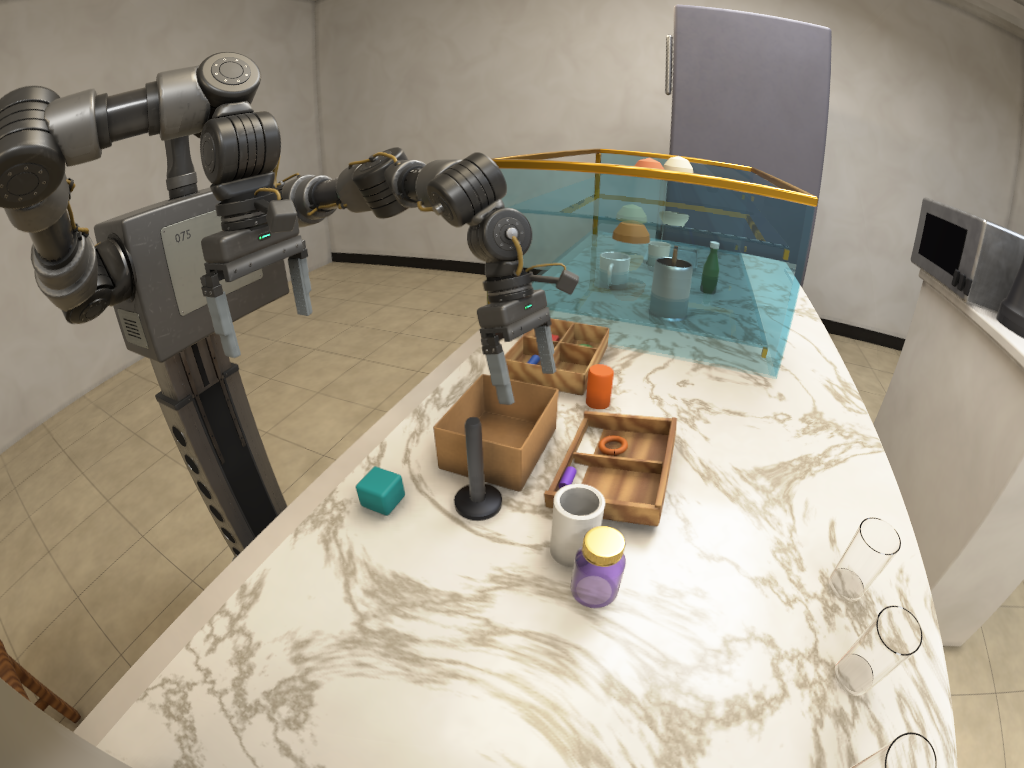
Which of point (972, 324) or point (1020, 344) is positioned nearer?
point (1020, 344)

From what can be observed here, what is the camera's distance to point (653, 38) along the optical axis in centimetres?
289.1

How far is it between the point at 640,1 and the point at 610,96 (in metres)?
0.90

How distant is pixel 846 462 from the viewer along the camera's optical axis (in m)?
0.64

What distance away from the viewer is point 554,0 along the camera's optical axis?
9.776ft

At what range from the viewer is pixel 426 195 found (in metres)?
0.59

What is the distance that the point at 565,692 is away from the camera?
1.232 feet

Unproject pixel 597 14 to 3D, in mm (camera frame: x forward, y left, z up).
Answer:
(2935, -701, 3030)

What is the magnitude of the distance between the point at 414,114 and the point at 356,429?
3.30 m

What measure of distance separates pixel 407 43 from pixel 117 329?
3.68m

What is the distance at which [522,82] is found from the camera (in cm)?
346.8

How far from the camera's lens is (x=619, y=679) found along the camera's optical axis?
0.38 metres

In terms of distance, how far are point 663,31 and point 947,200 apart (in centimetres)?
276.3

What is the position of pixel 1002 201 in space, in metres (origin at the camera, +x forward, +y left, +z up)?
(2.151, -4.203, 1.564)

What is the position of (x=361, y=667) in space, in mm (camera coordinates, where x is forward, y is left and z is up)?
(392, 151, -285)

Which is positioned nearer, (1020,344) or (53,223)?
(53,223)

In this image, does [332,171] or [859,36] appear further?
[332,171]

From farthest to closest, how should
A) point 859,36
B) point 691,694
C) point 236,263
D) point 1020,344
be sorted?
point 859,36
point 1020,344
point 236,263
point 691,694

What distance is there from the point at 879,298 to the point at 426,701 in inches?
173.42

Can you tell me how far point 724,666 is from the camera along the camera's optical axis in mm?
382

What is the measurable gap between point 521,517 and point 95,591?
2.03m

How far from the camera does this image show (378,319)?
3597 millimetres

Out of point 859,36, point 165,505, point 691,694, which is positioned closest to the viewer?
point 691,694
